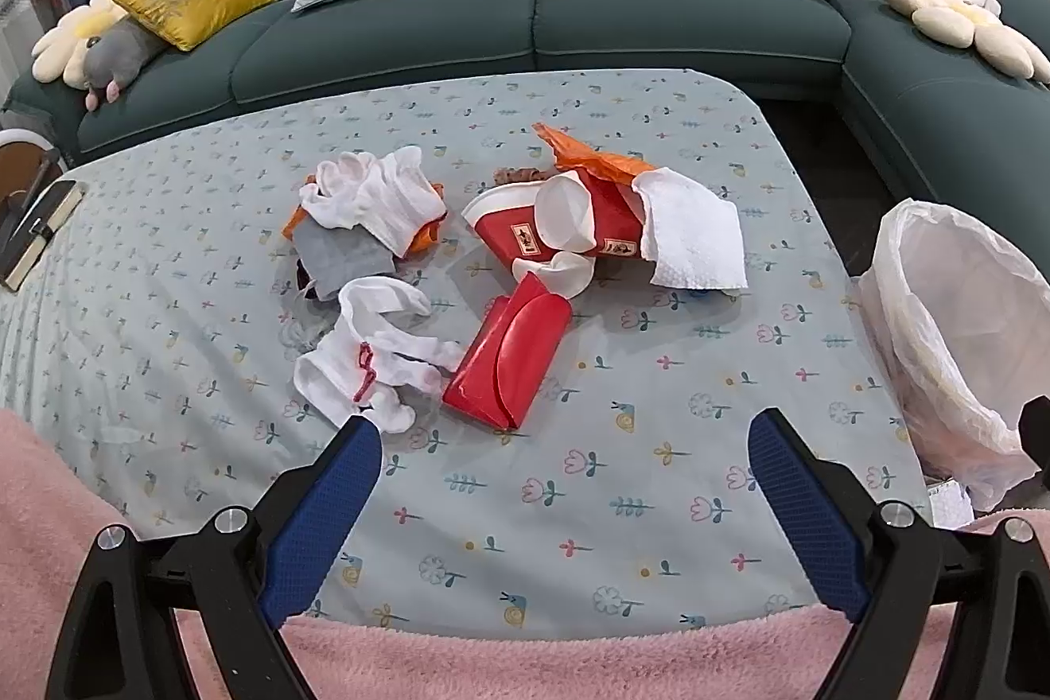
Query: How long is the red pouch at (503,368) from one end to the other? [centimetres]
Result: 9.1
Query: Looking at this photo, what's the depth of the red pouch at (503,368)? [centimetres]
Result: 28.2
